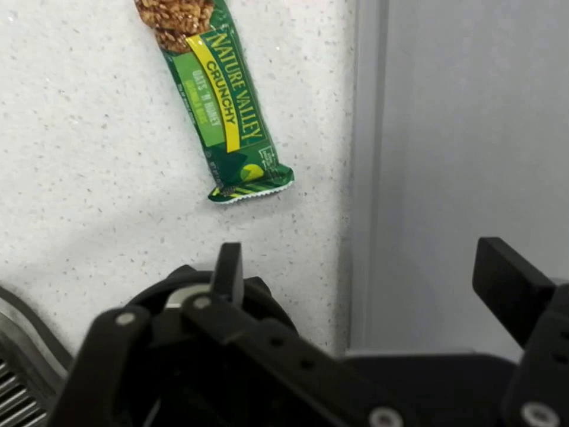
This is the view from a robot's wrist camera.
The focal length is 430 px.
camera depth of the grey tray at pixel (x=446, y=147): 11.0 in
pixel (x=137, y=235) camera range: 11.6 in
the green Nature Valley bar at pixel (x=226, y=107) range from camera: 9.7 in
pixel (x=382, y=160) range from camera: 11.1 in
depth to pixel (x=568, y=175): 11.4 in
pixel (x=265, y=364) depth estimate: 3.3 in
